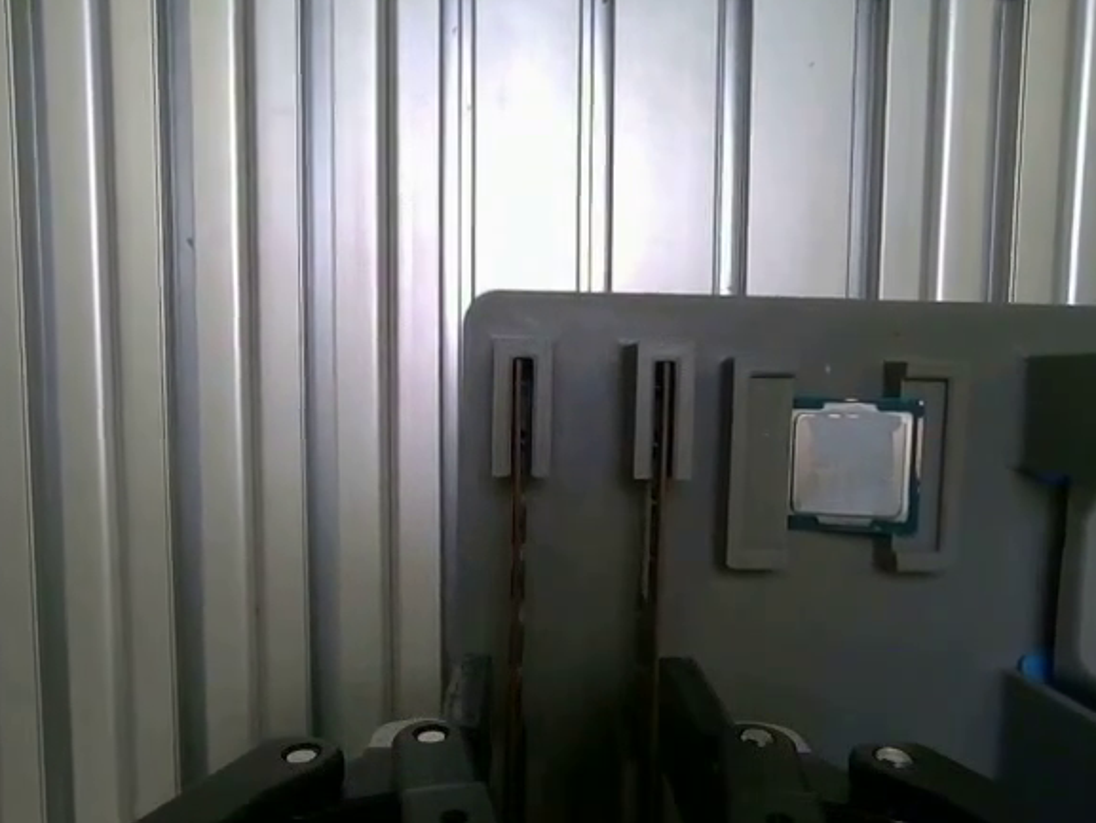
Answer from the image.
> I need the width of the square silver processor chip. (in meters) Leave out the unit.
0.032
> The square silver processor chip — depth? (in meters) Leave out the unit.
0.203
